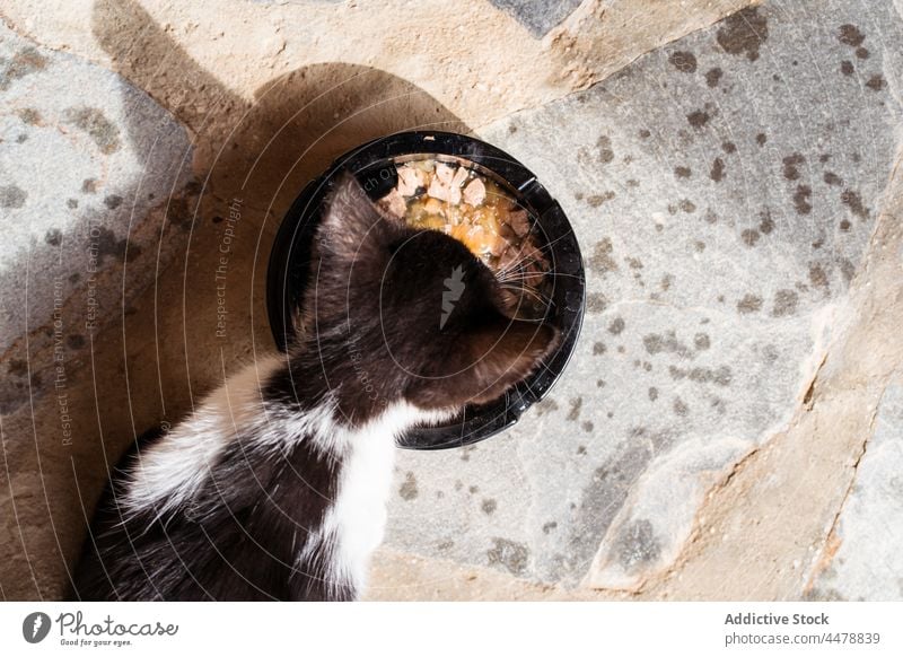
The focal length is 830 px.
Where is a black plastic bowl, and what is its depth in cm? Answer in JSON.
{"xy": [377, 186], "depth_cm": 39.6}
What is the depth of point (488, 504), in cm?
43.2
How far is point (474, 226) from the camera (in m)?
0.41
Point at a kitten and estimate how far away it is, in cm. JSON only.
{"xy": [310, 425], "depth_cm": 36.0}
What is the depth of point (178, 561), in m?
0.35
